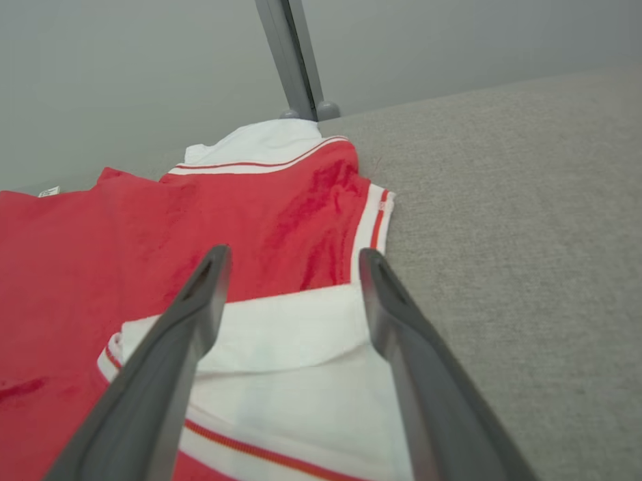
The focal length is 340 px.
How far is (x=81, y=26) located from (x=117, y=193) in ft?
1.526

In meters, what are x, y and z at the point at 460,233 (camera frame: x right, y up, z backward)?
(0.074, 0.004, -0.182)

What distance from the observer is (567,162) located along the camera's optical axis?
0.661 feet

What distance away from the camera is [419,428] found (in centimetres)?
6.5

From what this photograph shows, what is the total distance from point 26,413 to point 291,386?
142 mm

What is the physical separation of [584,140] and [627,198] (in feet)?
0.179

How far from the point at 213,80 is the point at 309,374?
0.561 meters

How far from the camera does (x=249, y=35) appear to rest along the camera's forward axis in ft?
1.650

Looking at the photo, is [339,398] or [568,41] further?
[568,41]

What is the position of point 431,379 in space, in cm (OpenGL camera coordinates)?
(2.2, -2.8, -6.9)

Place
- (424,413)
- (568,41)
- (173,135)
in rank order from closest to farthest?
(424,413), (568,41), (173,135)

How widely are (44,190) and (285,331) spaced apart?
379 mm

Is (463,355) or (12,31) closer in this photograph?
(463,355)

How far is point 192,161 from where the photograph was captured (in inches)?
11.79

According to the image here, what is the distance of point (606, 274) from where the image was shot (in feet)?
0.500

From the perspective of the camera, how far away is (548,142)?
21.8cm

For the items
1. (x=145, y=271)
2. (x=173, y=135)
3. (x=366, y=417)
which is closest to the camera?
(x=366, y=417)

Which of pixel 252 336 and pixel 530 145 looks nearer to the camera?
pixel 252 336

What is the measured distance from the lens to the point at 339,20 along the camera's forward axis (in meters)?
0.485

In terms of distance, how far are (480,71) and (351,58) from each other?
0.661 feet

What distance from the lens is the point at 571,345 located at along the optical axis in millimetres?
137

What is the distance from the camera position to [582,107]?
0.779 ft

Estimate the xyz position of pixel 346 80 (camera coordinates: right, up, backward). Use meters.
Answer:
(0.041, 0.265, -0.550)
